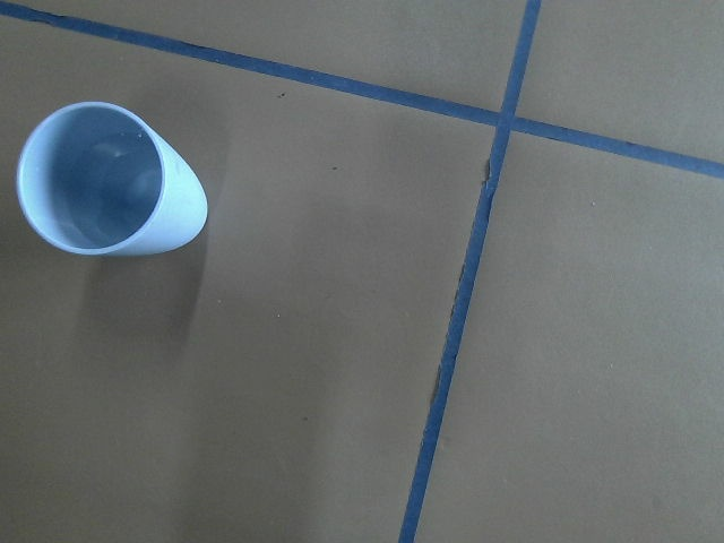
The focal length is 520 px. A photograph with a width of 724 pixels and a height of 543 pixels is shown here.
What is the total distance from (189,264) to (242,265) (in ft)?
0.123

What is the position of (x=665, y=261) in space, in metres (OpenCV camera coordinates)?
(0.208, -0.005, 0.359)

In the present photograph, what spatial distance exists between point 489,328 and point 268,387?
158 mm

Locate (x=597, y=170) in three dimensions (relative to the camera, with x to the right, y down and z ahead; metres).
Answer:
(0.163, -0.069, 0.363)

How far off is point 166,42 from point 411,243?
0.746 ft

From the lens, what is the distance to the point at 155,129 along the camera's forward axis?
37.3cm

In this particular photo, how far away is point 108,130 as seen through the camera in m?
0.299

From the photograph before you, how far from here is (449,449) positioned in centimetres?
35.7

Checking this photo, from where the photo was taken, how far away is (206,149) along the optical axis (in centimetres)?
37.1

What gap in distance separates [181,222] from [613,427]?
0.313 meters

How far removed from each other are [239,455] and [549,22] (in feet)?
1.223

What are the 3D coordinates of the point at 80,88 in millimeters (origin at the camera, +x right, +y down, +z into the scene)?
(-204, -131, 376)

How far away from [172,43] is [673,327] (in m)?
0.404

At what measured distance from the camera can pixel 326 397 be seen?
361mm

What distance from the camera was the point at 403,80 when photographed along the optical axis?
0.370 m

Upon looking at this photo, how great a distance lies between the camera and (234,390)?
1.189 ft

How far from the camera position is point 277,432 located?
1.182 ft

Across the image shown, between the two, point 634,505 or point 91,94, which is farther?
point 91,94

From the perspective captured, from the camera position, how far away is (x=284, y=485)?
1.176 ft
